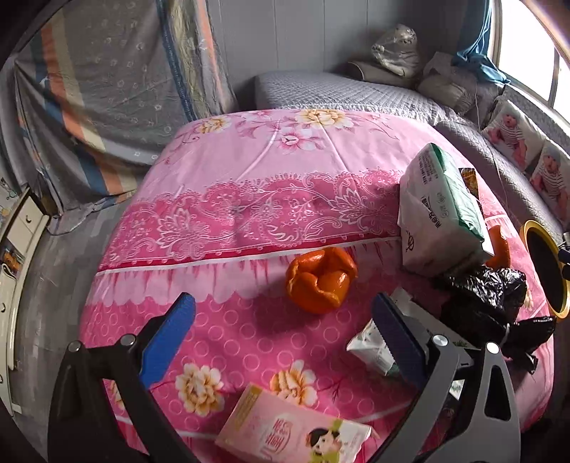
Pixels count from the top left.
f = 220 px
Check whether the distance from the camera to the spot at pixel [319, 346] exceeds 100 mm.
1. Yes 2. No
1
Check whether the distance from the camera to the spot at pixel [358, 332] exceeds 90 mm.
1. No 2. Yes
2
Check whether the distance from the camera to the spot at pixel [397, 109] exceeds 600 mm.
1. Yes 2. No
1
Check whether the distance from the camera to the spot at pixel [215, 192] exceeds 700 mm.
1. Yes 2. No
2
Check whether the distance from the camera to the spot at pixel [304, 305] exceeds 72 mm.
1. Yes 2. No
1
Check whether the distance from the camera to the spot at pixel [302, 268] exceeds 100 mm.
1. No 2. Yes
2
